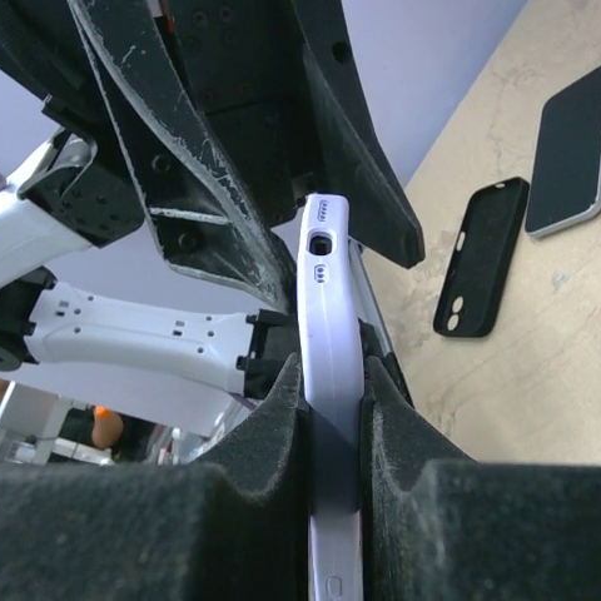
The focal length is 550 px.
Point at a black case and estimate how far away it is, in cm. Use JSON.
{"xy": [478, 268], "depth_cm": 49.6}
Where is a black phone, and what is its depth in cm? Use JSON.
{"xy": [570, 168], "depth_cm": 42.9}
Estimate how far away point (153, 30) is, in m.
0.170
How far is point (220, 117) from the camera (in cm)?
20.4
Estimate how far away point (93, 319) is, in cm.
48.5
